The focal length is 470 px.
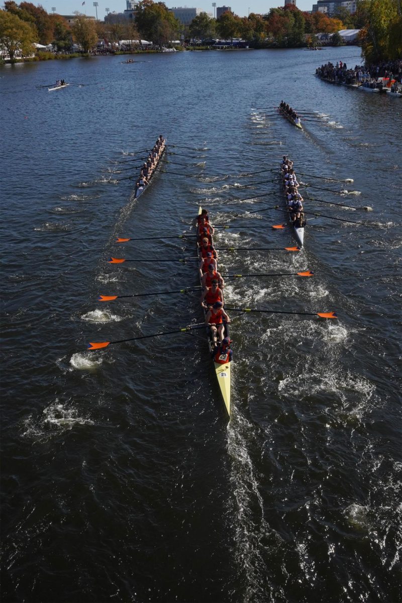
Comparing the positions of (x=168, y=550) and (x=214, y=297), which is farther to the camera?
(x=214, y=297)

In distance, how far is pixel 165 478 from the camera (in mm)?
12273

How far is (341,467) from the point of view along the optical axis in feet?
40.7

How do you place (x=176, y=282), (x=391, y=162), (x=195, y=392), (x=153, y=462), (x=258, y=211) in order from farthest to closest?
(x=391, y=162), (x=258, y=211), (x=176, y=282), (x=195, y=392), (x=153, y=462)

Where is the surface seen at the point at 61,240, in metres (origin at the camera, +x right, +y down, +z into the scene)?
(-7.68, -3.35, 25.62)

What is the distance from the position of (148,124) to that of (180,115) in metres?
7.50

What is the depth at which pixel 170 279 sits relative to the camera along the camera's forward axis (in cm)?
2189

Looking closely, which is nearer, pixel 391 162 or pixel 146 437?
pixel 146 437

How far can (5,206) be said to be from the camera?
30.5 meters

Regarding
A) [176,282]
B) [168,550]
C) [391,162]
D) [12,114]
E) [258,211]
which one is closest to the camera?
[168,550]

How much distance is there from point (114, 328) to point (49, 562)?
9058mm

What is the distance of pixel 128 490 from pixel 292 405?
551 centimetres

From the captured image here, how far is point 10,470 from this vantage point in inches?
496

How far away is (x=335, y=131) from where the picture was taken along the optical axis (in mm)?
49094

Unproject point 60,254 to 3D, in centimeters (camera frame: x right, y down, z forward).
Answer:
(-729, -246, 2416)

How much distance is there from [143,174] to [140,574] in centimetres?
2866

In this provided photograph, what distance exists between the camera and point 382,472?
480 inches

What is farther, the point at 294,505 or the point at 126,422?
the point at 126,422

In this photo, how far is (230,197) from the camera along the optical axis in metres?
32.1

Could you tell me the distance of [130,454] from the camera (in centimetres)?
1298

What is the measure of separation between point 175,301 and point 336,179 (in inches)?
790

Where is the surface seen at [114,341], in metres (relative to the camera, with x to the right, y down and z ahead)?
(-3.06, 1.43, 16.56)

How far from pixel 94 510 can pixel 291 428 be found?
5.86 meters
